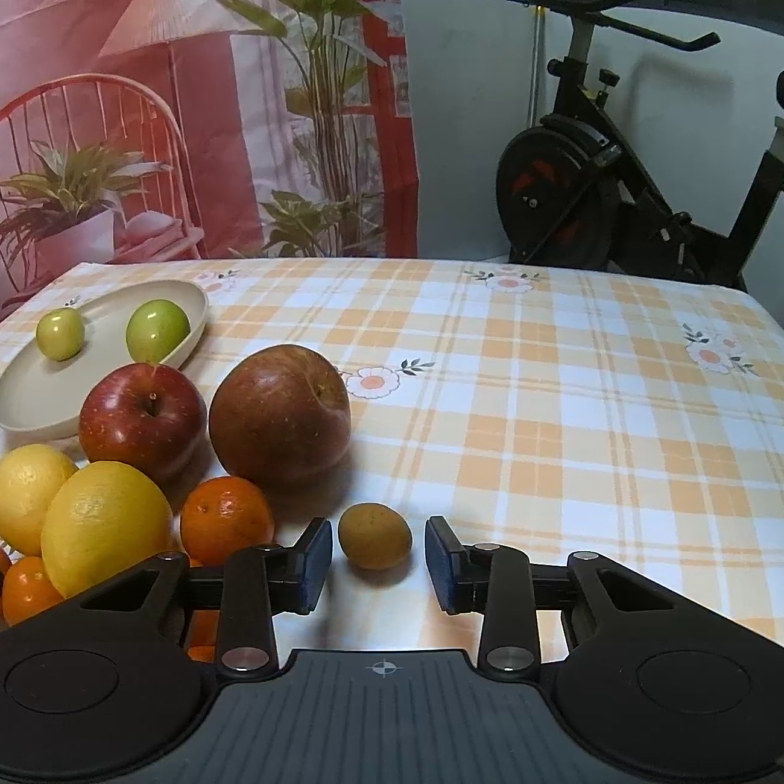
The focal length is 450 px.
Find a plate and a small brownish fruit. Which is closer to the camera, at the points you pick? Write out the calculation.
Plate: at (38, 404), depth ≈ 27.8 cm
Small brownish fruit: at (376, 535), depth ≈ 16.2 cm
Compare the depths: 16.2 < 27.8
Closer to the camera: small brownish fruit
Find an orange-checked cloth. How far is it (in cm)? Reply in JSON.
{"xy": [581, 423], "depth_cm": 22.2}
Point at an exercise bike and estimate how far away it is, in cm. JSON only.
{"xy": [641, 199], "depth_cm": 69.8}
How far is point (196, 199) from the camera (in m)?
0.673
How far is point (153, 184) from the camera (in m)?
0.605
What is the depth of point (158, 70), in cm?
48.7
